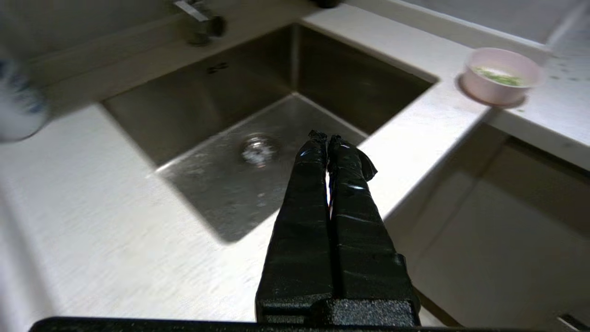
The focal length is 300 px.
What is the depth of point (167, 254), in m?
0.320
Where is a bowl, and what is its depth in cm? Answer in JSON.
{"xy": [503, 74], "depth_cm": 53.6}
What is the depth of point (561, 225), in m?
0.557
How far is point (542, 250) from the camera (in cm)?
61.7
